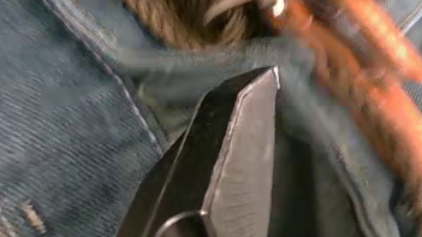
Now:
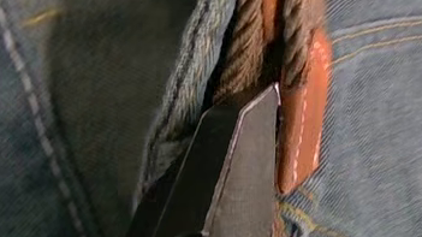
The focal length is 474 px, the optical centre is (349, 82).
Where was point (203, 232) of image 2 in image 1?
on the gripper
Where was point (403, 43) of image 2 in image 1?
out of view
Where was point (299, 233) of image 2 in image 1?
out of view
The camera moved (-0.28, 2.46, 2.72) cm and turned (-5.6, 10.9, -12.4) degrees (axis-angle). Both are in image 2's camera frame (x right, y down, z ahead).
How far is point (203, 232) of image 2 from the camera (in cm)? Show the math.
Same point in image 1: it moves with the camera, so can't triangulate
Depth by eye ≈ 6.0 cm
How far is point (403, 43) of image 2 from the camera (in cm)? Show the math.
Same point in image 1: out of view, so can't triangulate
Depth by eye ≈ 19.4 cm
